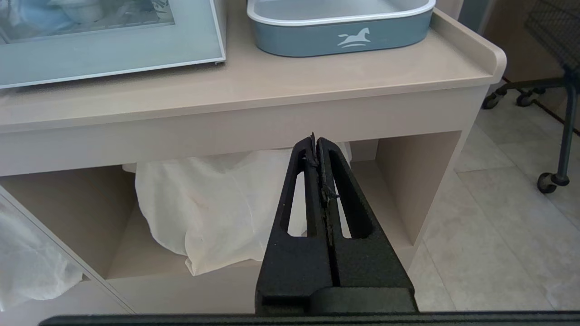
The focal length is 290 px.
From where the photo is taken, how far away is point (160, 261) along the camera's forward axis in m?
0.778

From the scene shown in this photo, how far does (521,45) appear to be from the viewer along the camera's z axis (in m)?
1.817

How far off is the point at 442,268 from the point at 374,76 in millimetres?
972

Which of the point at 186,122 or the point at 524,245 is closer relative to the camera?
the point at 186,122

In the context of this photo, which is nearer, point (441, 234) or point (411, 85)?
point (411, 85)

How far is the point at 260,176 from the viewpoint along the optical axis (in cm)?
65.5

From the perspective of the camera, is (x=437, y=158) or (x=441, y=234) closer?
(x=437, y=158)

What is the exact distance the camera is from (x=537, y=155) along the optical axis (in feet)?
4.907

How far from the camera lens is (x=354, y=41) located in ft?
1.626

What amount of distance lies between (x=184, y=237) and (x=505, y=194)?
139.2 centimetres

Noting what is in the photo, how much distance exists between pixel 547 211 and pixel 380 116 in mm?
1304

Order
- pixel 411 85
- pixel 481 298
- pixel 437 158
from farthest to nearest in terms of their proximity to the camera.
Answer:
pixel 481 298
pixel 437 158
pixel 411 85

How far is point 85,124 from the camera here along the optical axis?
0.421 metres

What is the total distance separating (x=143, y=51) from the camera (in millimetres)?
456

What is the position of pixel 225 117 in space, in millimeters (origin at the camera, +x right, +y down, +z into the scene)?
(-97, -67, 439)

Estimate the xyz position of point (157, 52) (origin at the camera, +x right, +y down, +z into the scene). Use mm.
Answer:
(-210, -173, 460)

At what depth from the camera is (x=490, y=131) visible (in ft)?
5.362

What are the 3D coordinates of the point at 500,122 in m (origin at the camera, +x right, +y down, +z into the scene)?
(1.206, -0.234, 1.679)

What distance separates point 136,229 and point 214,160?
411 millimetres

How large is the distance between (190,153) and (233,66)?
6.44 inches

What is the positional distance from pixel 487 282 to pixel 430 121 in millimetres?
931

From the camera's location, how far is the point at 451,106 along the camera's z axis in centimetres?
46.5

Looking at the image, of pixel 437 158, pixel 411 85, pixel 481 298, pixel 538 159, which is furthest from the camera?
pixel 538 159
